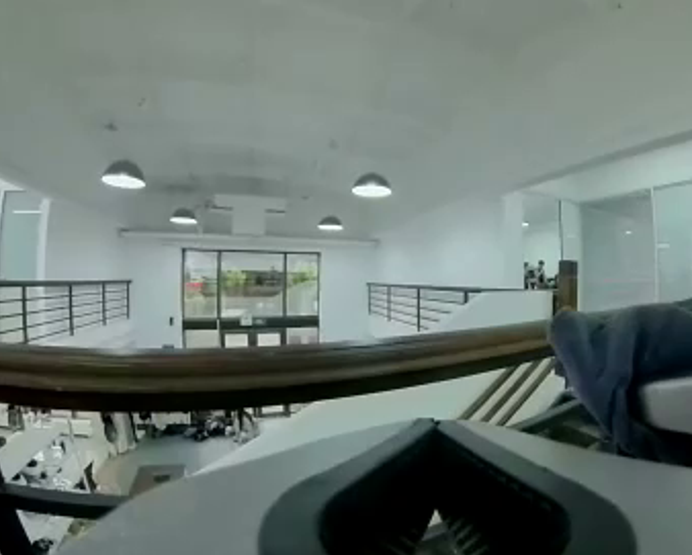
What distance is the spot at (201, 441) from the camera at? 6.705 m
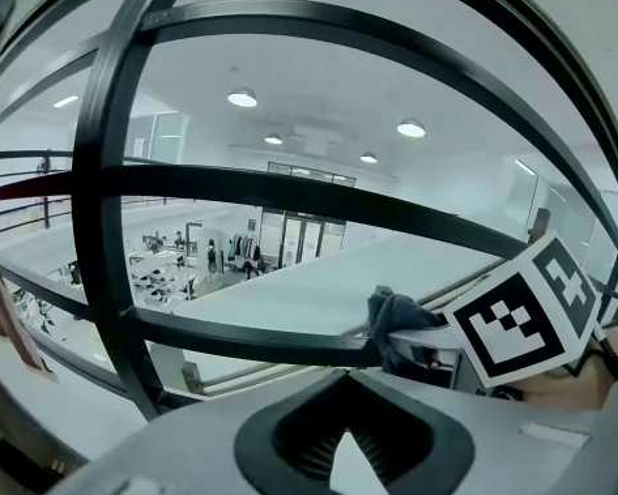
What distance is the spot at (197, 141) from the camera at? 4.823 m
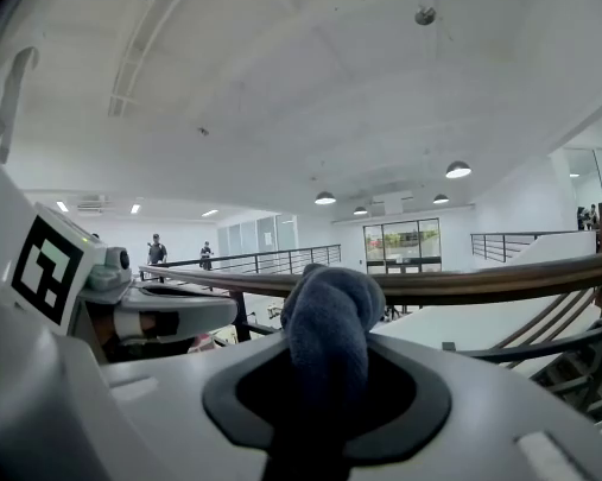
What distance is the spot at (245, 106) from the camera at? 2.679 m
